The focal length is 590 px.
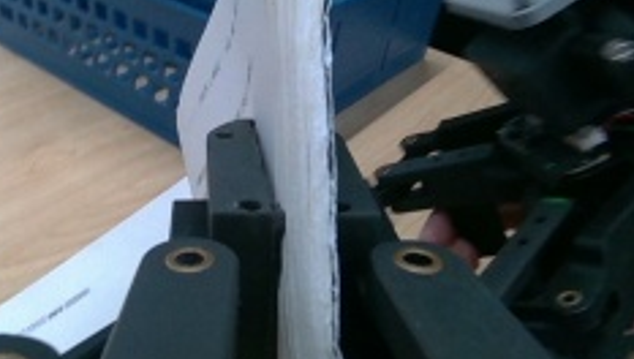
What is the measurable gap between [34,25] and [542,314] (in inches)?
14.69

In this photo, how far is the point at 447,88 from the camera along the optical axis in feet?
1.57

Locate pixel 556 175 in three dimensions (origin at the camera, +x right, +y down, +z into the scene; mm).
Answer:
(72, -1, 193)

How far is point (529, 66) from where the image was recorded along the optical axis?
178mm

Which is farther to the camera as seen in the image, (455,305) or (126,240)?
(126,240)

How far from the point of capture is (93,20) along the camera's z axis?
352mm

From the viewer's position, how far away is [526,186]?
0.21 meters

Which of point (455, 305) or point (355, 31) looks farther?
point (355, 31)

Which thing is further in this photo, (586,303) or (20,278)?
(20,278)

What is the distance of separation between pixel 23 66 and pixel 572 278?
14.99 inches

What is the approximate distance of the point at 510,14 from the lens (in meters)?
0.17

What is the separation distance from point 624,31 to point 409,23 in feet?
0.91

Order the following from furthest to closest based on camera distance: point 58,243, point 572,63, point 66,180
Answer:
point 66,180, point 58,243, point 572,63

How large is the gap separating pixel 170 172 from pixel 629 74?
235mm

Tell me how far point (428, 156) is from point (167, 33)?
0.540 ft

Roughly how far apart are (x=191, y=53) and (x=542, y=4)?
19.8 cm

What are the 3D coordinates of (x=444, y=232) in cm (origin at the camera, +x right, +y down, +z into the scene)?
(5.0, 2.1, 24.4)

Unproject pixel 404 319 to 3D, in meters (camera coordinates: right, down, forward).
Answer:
(0.009, 0.014, 0.062)

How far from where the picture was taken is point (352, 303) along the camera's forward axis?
7.9cm

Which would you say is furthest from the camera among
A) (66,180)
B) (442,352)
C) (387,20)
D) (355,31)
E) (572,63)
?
(387,20)

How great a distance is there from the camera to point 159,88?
1.143 ft

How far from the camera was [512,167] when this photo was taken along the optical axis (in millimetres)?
212

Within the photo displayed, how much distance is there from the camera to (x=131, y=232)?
28.4 centimetres
